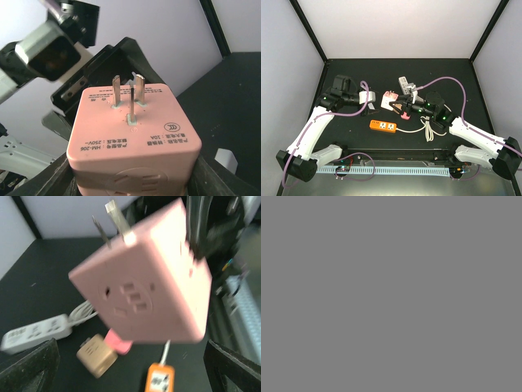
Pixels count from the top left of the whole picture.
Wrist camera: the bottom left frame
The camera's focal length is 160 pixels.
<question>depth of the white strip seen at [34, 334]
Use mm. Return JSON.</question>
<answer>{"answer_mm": 395}</answer>
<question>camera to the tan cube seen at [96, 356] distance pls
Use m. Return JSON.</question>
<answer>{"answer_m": 0.32}</answer>
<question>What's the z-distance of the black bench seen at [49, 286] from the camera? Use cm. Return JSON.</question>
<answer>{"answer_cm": 55}</answer>
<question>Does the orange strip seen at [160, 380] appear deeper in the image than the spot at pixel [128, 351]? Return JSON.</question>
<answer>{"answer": false}</answer>
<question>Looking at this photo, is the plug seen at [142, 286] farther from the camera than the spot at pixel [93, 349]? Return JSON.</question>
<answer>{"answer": false}</answer>
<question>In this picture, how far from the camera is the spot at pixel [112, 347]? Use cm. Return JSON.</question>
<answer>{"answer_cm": 38}</answer>
